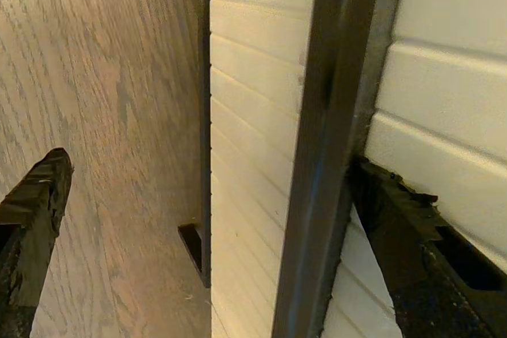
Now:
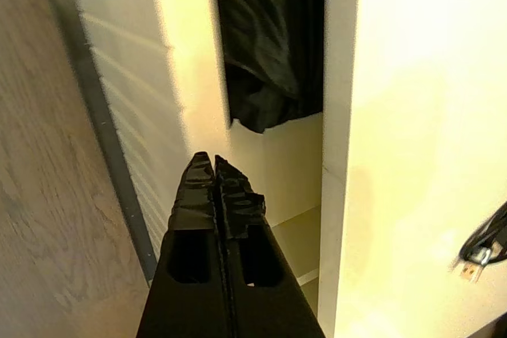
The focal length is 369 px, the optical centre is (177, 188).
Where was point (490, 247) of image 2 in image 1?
out of view
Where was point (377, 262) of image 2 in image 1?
out of view
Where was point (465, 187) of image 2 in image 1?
out of view
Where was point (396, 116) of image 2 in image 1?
out of view
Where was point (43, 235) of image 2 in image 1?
[38, 316]
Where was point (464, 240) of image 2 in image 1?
out of view
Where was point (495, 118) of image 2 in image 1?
out of view
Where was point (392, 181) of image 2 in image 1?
out of view
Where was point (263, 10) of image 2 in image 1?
out of view
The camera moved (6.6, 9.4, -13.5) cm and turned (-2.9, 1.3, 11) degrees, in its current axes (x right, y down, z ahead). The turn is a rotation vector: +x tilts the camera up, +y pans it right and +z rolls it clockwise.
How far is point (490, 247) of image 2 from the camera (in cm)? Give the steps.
Match in image 1: out of view, so can't triangulate
Depth by eye ≈ 27.5 cm
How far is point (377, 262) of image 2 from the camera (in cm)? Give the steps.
Match in image 1: out of view, so can't triangulate
Depth by eye ≈ 24.1 cm
